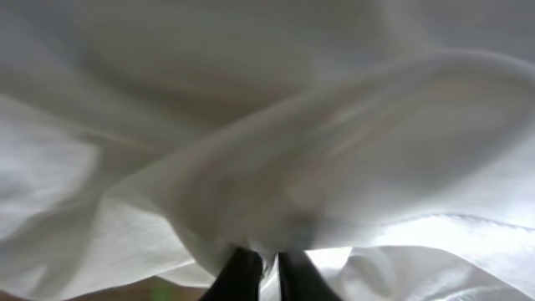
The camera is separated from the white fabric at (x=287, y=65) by 6.9 centimetres.
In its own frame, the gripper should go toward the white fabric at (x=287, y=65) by 0.5 centimetres right and 6.1 centimetres up.
